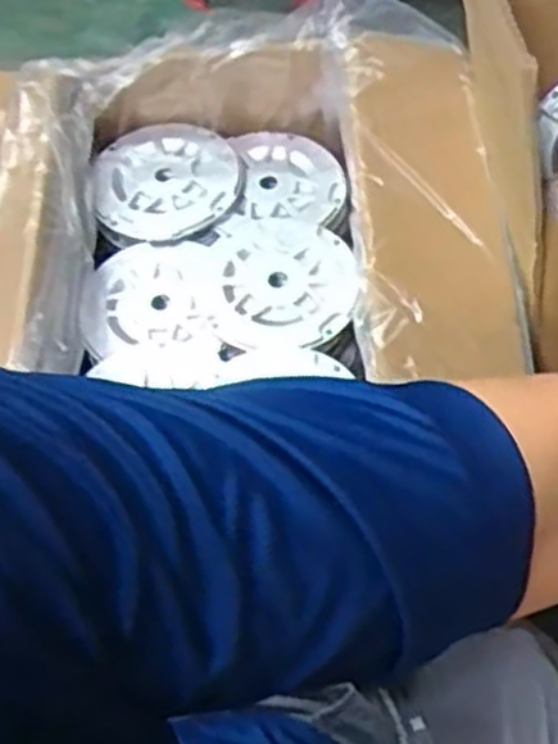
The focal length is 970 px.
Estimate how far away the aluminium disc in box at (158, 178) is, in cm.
87.7
